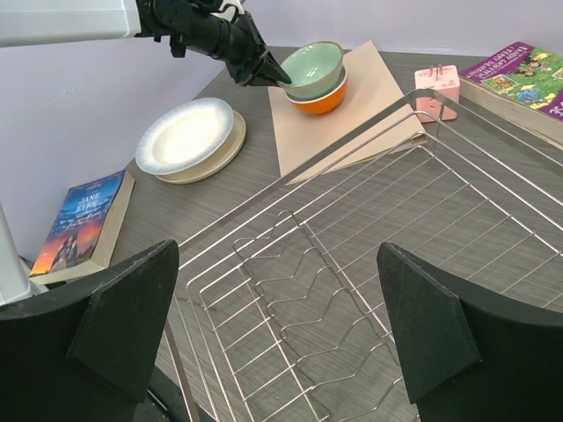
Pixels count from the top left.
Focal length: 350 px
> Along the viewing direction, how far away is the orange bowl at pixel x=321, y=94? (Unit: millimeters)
578
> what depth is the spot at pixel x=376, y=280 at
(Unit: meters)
0.419
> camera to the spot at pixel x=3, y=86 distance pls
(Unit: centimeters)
57.3
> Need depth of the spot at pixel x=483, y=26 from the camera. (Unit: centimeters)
57.8
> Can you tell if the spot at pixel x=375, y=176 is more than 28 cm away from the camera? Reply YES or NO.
YES
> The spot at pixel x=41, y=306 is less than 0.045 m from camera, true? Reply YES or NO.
NO
